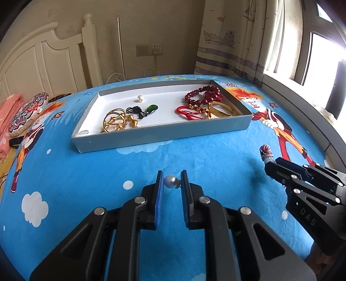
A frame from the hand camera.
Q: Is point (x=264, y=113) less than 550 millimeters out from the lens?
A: Yes.
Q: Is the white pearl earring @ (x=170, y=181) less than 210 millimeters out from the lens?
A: Yes.
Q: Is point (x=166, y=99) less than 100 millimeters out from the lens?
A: No.
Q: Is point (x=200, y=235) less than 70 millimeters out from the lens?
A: No.
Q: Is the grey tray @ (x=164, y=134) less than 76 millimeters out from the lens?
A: No.
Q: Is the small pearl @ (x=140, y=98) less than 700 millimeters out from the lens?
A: Yes.
